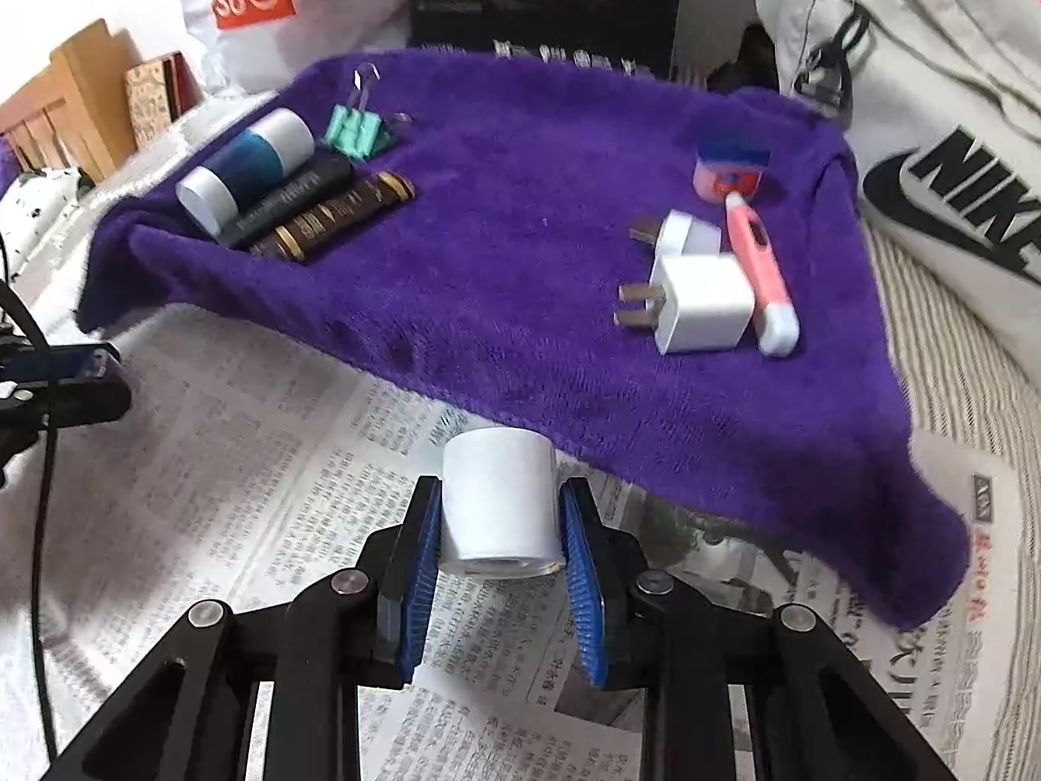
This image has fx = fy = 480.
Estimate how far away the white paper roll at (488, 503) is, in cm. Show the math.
Physical size ≈ 2.6 cm
Opposite edges: (443, 503), (557, 503)
Size in pixels = 557 - 443 = 114 px
Distance = focal length × physical size / size in pixels = 480 × 2.6 / 114 = 10.9 cm
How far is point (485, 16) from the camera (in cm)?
29.2
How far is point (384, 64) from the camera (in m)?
0.27
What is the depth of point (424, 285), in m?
0.18
